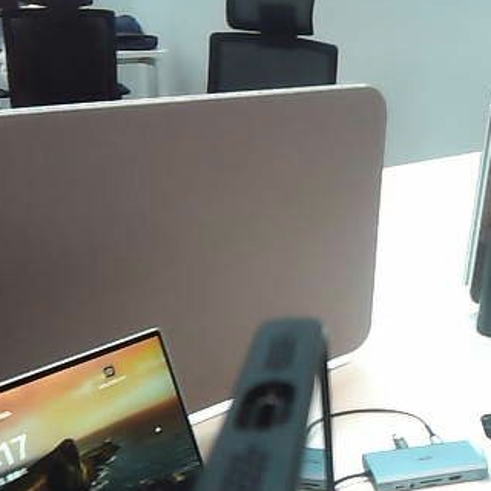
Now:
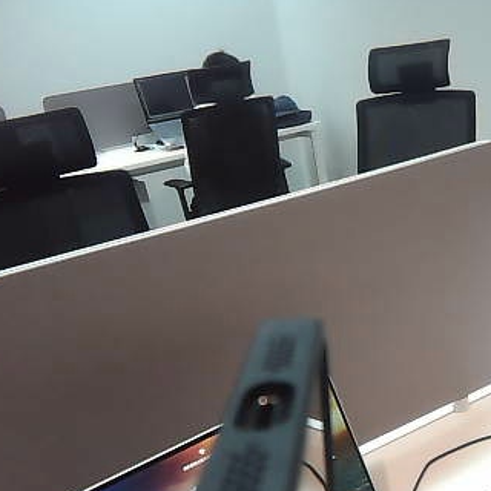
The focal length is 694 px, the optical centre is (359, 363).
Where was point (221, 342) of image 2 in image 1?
[21, 275]
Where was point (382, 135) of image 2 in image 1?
[237, 74]
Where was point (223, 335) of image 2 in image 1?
[24, 265]
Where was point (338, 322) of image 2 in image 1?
[177, 268]
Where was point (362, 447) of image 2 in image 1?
[192, 418]
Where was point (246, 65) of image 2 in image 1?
out of view
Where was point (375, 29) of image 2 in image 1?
out of view
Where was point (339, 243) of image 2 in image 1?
[187, 172]
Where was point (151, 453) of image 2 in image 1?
out of view
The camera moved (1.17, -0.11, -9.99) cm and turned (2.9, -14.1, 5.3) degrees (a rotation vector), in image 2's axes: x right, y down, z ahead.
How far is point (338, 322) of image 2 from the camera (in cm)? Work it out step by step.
In image 1: (177, 268)
Lens distortion: small
Corrected for the turn = (177, 268) rotated by (-2.9, 14.1, -5.3) degrees = (346, 315)
Shift in x = 346 − 338 = 8 px, too small to triangulate
Estimated depth ≈ 79.4 cm
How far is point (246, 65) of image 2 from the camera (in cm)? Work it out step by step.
In image 1: out of view, so can't triangulate
Estimated depth ≈ 325.2 cm
